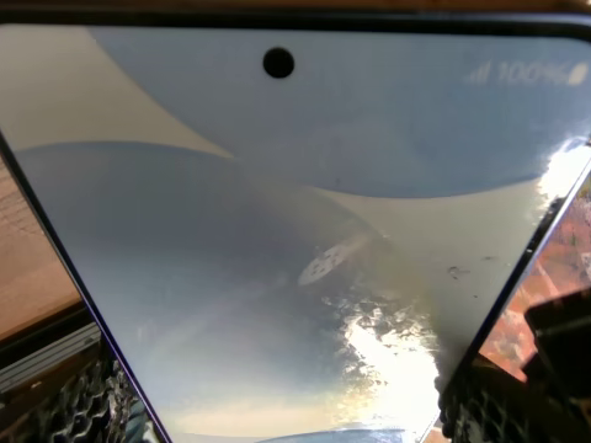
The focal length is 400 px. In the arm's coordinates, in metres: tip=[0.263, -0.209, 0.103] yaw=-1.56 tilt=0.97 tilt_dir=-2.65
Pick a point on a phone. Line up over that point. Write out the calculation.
Phone: pixel (299, 172)
Going straight down, the gripper lands at: (289, 363)
Offset right in the picture ≈ 0.017 m
Offset up in the picture ≈ 0.046 m
Picture right, in the arm's axes = (cos(yaw), sin(yaw)) = (cos(-1.56), sin(-1.56)) = (0.011, -1.000)
Picture up, in the arm's axes = (-sin(yaw), cos(yaw)) = (1.000, 0.011)
Move = offset right * picture right + offset up * picture up = 0.017 * (0.011, -1.000) + 0.046 * (1.000, 0.011) = (0.046, -0.016) m
Goal = tip + move = (0.263, -0.209) + (0.046, -0.016) = (0.309, -0.225) m
Distance to move = sqrt(0.046^2 + (-0.016)^2) = 0.049 m
Lined up before the move (within 0.02 m)? 0.049 >= 0.02, so no
